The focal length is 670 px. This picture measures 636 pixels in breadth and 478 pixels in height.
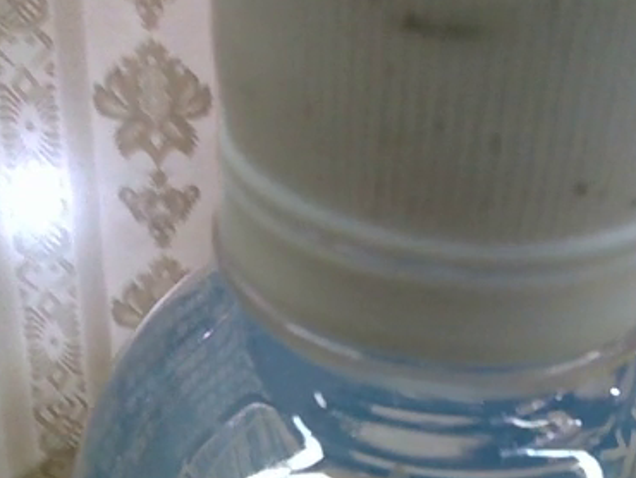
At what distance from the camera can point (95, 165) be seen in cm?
42.4

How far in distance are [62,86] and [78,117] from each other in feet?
0.063

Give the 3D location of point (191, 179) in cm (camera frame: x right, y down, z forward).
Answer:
(-7.9, -3.8, 43.8)

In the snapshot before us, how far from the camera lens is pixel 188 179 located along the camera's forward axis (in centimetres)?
43.8

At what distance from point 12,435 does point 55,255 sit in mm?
123

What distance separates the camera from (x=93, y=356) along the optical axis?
45.0 centimetres

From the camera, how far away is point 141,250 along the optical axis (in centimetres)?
44.2

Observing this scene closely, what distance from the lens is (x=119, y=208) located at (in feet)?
1.420

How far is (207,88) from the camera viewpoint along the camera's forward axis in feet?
1.403

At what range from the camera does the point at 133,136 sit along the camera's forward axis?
0.425m

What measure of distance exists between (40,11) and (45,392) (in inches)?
9.25

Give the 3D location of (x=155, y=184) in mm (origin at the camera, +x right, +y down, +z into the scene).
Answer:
(-101, -34, 434)

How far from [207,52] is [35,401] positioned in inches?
9.78

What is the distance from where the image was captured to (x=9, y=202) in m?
0.418

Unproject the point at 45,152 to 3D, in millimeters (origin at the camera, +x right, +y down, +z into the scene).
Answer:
(-161, -52, 416)

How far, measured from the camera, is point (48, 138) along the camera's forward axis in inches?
16.34

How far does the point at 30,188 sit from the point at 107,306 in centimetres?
8.7
